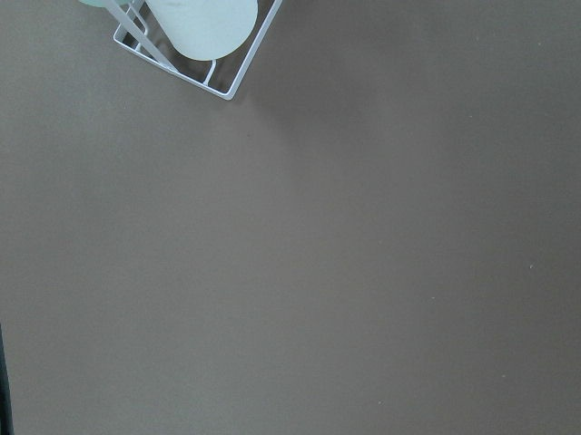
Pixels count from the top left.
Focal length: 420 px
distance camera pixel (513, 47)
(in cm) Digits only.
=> 38.8
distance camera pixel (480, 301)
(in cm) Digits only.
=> 38.1
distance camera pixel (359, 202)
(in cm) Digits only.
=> 39.5
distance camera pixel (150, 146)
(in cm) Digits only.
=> 41.8
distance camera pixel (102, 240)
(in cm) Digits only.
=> 41.8
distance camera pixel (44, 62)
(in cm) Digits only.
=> 43.3
